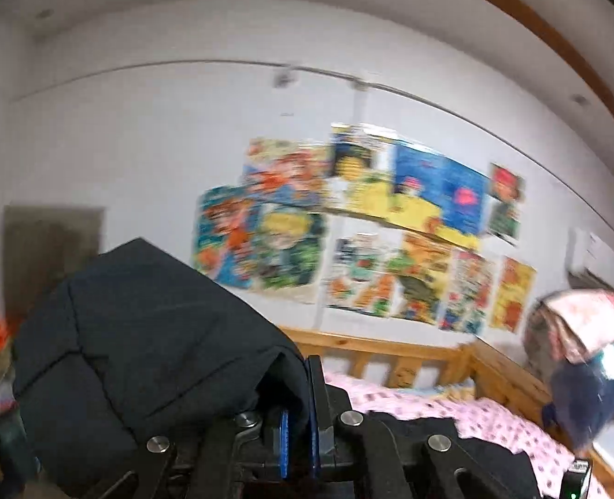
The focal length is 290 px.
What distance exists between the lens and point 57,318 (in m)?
0.101

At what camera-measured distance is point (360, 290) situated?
1.093m

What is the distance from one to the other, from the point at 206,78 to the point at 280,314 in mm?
1041

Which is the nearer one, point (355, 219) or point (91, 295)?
point (91, 295)

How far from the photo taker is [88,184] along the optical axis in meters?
1.004

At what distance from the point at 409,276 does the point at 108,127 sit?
58.13 inches

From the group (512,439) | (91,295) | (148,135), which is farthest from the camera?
(148,135)

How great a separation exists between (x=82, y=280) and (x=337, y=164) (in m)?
1.018

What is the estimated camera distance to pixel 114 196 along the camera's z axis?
101.8 centimetres

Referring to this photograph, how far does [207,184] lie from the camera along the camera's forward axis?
40.85 inches

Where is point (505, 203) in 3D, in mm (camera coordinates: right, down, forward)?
(937, -251, 1109)

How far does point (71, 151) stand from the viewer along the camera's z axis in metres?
0.984

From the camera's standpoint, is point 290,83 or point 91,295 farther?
point 290,83

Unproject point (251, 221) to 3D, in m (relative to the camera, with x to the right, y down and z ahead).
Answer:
(-0.207, -0.105, 1.054)

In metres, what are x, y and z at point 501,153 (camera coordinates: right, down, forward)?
(0.935, -0.501, 1.095)

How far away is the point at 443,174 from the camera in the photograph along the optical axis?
108.4 cm

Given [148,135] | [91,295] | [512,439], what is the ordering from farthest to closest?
1. [148,135]
2. [512,439]
3. [91,295]

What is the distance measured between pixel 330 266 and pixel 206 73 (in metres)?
0.979

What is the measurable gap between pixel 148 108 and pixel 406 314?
4.642 ft

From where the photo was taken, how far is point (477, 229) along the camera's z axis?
1.108 metres

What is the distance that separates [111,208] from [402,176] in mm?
1217

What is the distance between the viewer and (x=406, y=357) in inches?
41.95
